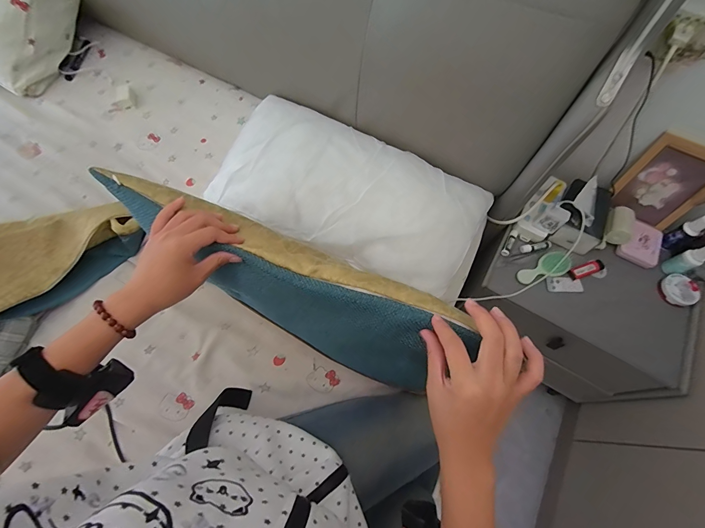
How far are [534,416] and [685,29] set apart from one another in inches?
36.08

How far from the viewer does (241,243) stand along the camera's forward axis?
1.396ft

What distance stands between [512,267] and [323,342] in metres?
0.494

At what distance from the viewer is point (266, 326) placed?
64.1cm

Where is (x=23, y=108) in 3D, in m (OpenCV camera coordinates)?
(-0.794, -0.377, 0.822)

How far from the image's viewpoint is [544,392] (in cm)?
100.1

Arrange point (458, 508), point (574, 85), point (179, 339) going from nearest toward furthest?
1. point (458, 508)
2. point (574, 85)
3. point (179, 339)

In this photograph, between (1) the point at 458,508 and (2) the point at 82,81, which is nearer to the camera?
(1) the point at 458,508

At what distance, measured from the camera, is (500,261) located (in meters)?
0.756

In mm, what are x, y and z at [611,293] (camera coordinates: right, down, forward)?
(565, 65, 743)

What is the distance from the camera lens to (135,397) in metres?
0.581

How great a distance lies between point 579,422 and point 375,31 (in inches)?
40.24

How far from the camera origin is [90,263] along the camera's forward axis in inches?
25.90

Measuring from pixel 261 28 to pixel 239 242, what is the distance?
537 mm

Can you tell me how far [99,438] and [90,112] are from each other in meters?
0.745

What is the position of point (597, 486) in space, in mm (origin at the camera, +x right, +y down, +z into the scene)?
(554, 502, 769)

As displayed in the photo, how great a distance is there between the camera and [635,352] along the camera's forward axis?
2.279ft

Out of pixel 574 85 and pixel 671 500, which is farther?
pixel 671 500

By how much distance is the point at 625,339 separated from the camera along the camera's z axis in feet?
2.316

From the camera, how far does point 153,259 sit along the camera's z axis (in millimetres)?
370

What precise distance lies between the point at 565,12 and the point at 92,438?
97.0 cm

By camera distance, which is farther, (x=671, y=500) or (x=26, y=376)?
(x=671, y=500)

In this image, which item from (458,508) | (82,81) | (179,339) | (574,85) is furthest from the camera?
(82,81)
